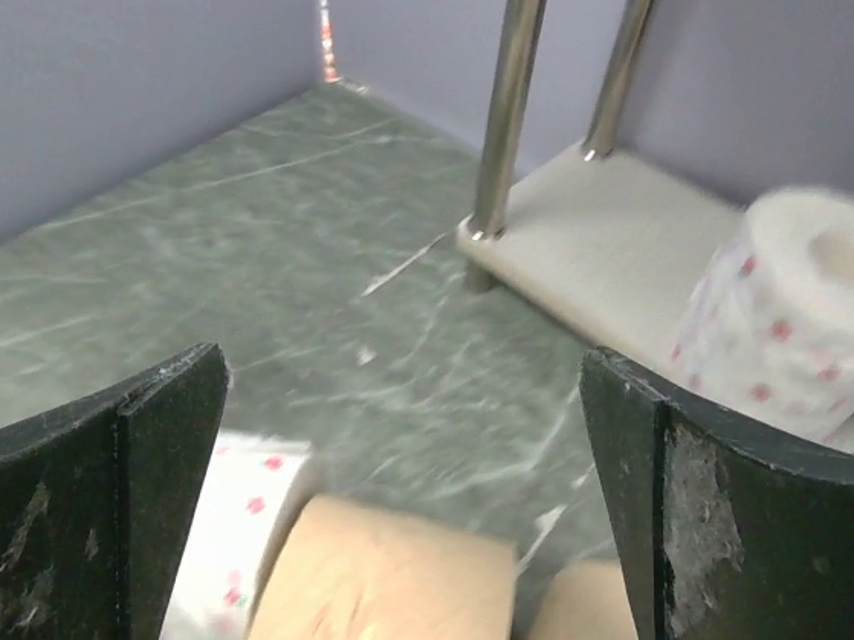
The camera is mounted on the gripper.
(1) If you stood behind the camera looking the way it points, which hand would be on the side of the white patterned paper towel roll at [789, 341]: right or left?
Solution: right
(2) To push the tan roll at [368, 579] closer to the white patterned paper towel roll at [789, 341], which way in the camera image should the gripper shove it, right or left?
Solution: right
